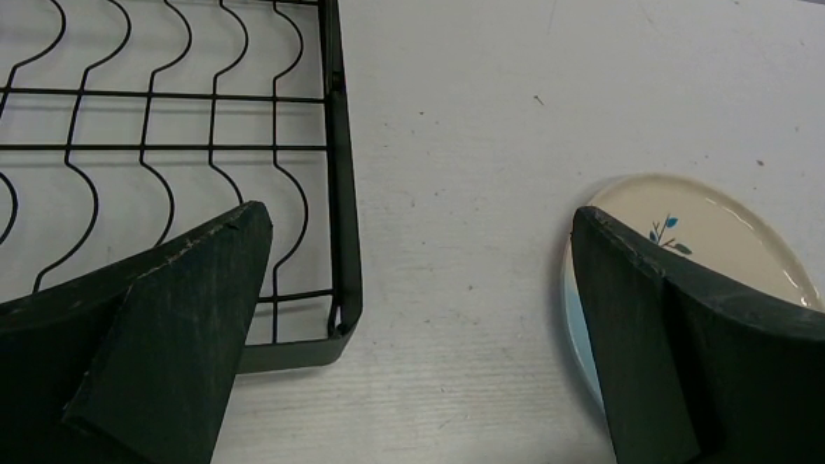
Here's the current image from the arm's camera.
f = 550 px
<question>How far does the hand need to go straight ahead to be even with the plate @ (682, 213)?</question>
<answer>141 mm ahead.</answer>
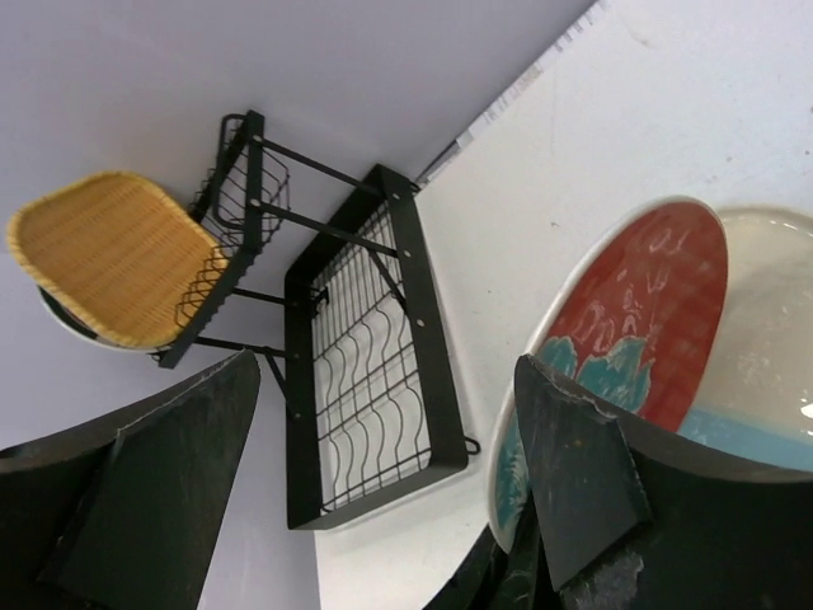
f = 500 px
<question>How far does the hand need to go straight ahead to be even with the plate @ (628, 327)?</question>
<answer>77 mm ahead.</answer>
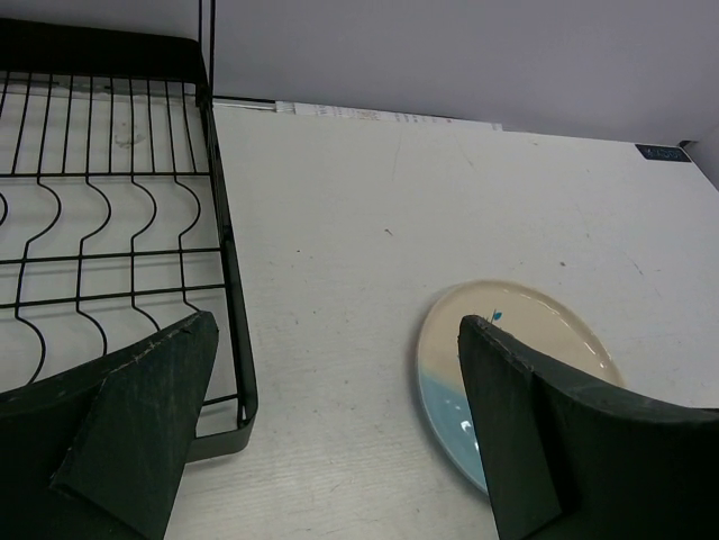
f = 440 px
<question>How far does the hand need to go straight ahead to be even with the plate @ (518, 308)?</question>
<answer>164 mm ahead.</answer>
